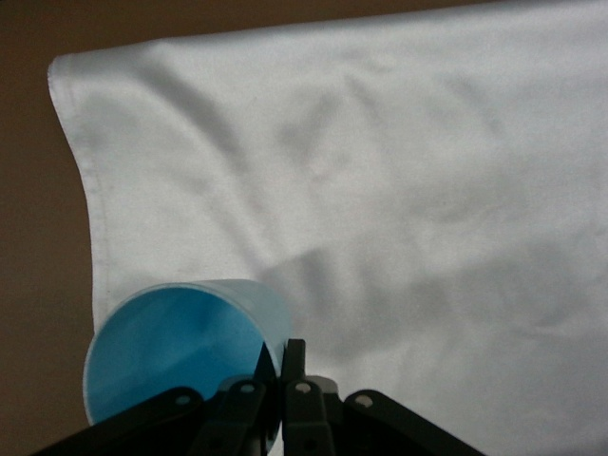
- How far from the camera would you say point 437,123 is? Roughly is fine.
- around 252 millimeters
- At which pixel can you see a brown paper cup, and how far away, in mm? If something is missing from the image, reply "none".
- none
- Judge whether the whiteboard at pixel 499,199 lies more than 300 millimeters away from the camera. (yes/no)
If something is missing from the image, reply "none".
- none
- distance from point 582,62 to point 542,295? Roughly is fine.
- around 162 millimeters
